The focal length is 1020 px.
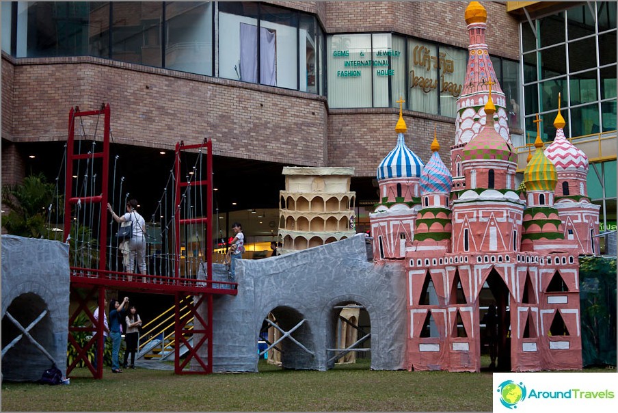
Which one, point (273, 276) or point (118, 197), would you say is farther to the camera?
point (118, 197)

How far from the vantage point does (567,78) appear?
1945 inches

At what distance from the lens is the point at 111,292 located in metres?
42.5

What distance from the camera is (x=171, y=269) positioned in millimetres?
38312

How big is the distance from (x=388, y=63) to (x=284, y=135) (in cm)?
659

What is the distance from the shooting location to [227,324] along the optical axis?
29531mm

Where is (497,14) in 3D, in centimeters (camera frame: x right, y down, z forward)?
(918, -938, 4950)

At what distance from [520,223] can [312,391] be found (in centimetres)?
1040

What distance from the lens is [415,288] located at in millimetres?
30266

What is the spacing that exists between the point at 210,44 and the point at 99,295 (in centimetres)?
1690

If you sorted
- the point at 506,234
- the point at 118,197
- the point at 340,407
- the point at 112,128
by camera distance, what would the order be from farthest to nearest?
1. the point at 118,197
2. the point at 112,128
3. the point at 506,234
4. the point at 340,407

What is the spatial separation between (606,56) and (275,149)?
58.6 ft

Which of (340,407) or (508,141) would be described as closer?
(340,407)

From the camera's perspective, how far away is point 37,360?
23.7 metres

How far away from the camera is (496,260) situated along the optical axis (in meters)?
28.6

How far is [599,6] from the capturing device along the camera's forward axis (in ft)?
159

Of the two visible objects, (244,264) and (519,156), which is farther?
(519,156)

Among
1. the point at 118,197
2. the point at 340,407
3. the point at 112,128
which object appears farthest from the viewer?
the point at 118,197

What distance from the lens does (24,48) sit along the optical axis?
3716cm

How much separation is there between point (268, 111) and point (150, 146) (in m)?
5.64

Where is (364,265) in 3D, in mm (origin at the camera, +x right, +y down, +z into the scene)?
(1732, 1839, 31594)

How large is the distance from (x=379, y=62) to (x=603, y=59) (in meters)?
11.5

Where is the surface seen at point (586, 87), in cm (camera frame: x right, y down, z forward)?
(1338, -571, 4891)
